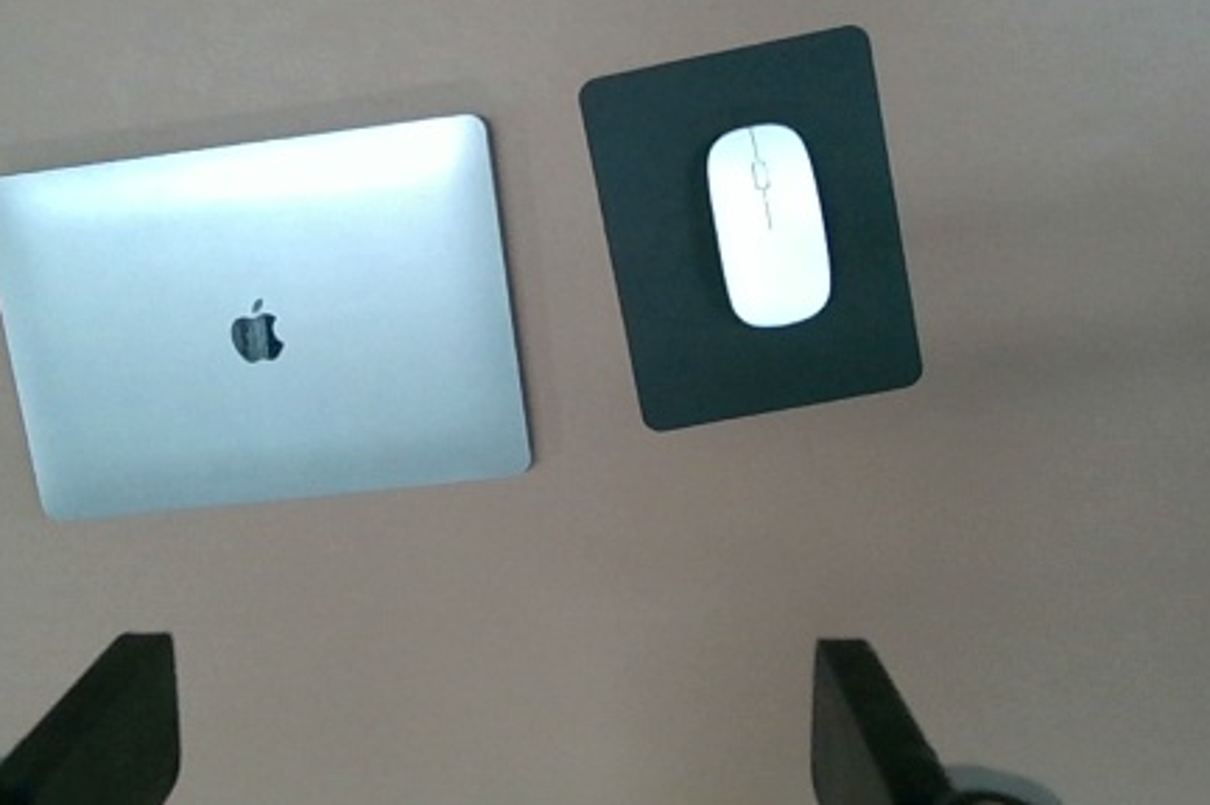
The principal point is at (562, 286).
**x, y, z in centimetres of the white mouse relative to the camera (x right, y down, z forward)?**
(10.8, -6.1, 59.0)

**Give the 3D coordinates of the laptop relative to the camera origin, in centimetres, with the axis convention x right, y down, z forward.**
(-18.2, 2.2, 63.8)

